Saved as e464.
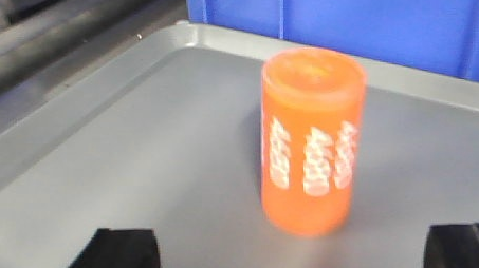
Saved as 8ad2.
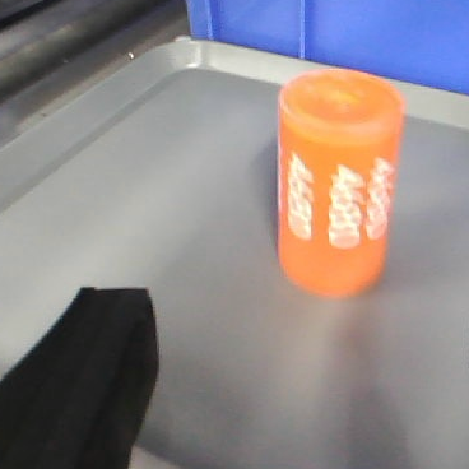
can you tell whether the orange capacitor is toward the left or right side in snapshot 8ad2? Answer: Right
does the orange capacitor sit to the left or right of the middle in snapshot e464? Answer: Right
